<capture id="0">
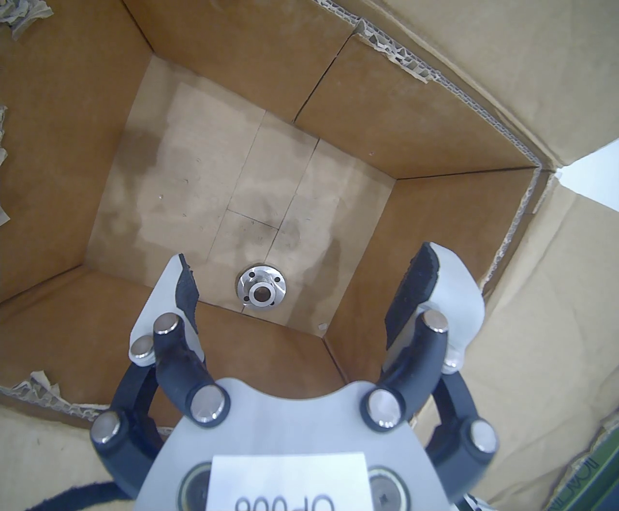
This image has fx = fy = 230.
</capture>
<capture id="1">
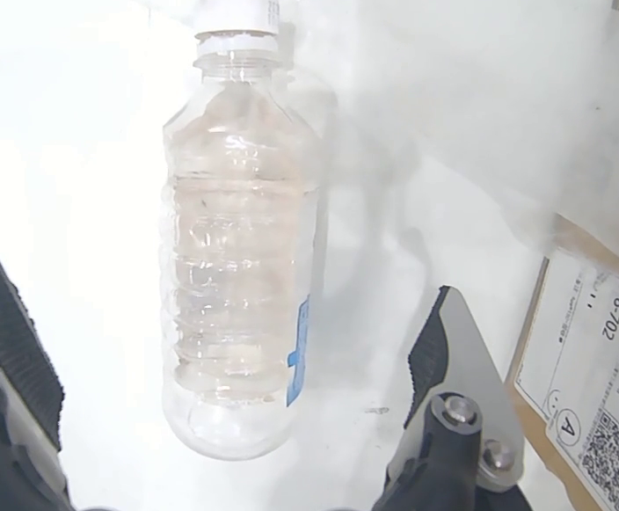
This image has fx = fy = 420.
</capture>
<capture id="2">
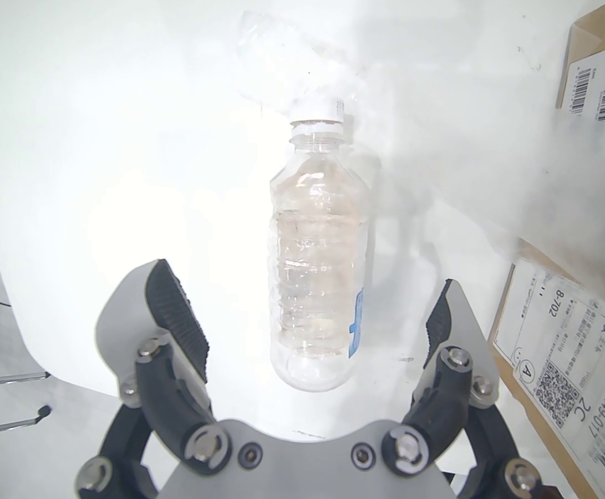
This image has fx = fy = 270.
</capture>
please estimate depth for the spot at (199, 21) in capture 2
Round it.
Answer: approximately 0.17 m
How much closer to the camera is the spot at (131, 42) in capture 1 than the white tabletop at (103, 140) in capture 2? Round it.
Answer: 0.03 m
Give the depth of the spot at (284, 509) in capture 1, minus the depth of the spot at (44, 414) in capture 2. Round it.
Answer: -1.05 m
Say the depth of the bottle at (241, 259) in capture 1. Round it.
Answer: approximately 0.15 m
